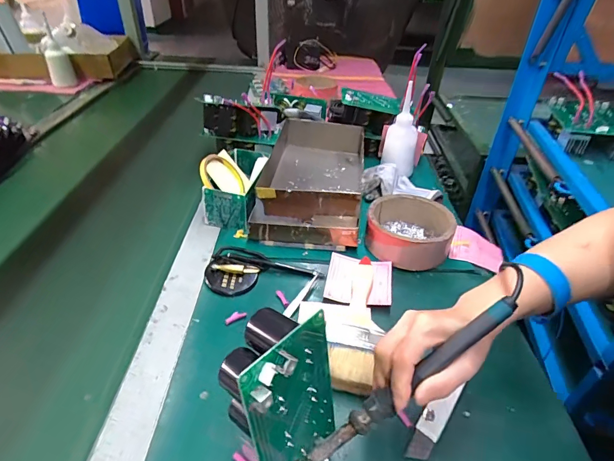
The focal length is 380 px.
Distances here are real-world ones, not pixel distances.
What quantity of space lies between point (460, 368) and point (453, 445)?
0.354ft

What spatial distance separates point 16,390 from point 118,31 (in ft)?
3.840

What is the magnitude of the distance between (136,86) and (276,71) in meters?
0.449

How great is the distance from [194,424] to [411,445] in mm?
201

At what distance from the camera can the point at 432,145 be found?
1.400 meters

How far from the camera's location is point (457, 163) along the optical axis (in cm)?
124.5

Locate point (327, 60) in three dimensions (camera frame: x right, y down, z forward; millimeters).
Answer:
(75, -608, 1351)

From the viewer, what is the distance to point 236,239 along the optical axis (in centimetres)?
55.5

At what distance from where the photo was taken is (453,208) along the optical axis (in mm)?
1204

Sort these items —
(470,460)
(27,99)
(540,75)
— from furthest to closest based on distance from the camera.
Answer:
(27,99)
(540,75)
(470,460)

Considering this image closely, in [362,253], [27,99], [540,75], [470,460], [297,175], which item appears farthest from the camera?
[27,99]

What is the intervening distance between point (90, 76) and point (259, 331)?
1.126 m

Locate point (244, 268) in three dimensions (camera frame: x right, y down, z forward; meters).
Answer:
(-0.082, 0.051, 0.497)

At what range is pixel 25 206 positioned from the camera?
2.516 feet

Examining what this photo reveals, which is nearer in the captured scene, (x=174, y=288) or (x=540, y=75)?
(x=174, y=288)

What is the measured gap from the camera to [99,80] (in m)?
1.092

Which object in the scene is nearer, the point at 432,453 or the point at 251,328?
the point at 251,328

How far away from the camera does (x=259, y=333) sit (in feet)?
0.962

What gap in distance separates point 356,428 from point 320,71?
1.221m

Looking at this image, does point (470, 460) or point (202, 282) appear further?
point (202, 282)

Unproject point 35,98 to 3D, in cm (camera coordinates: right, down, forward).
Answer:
(-77.3, -37.7, 107.5)

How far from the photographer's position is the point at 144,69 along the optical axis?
4.026ft

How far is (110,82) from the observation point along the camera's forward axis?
1088 mm
